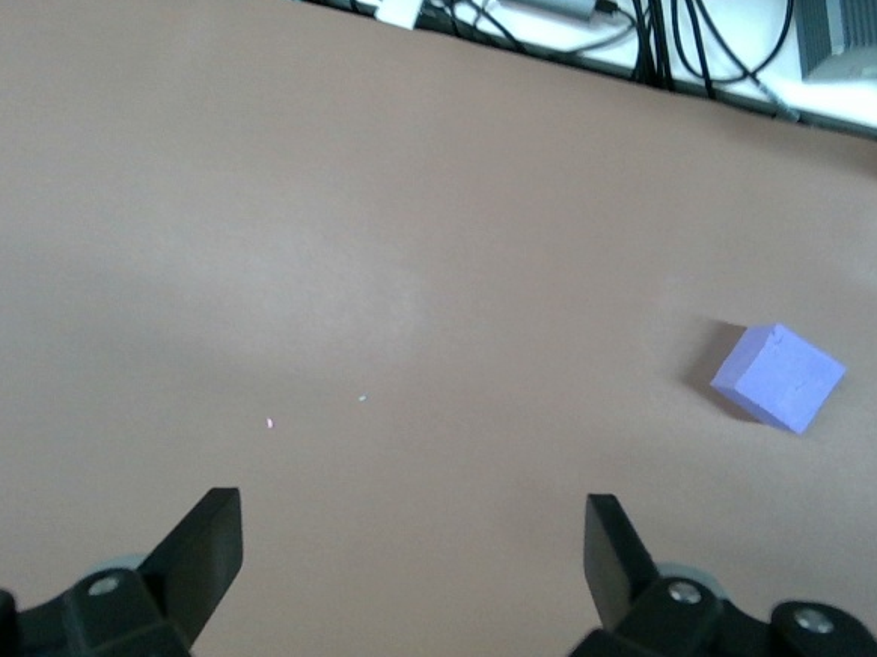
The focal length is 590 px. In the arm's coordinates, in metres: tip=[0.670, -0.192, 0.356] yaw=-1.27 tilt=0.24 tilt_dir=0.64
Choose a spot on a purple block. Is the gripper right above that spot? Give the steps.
Purple block: at (775, 374)
Spot straight below the gripper: (473, 426)
Offset right in the picture: about 0.235 m
Offset up in the picture: about 0.041 m
Picture right, in the arm's axes = (cos(yaw), sin(yaw)) = (cos(-1.27), sin(-1.27)) = (0.296, -0.955)
Picture up, in the arm's axes = (-sin(yaw), cos(yaw)) = (0.955, 0.296)
Move = offset right * picture right + offset up * picture up = 0.235 * (0.296, -0.955) + 0.041 * (0.955, 0.296) = (0.109, -0.212) m
New position = tip + move = (0.670, -0.192) + (0.109, -0.212) = (0.779, -0.404) m
Distance to move = sqrt(0.109^2 + (-0.212)^2) = 0.238 m
Lined up (within 0.02 m)? 0.238 >= 0.02, so no
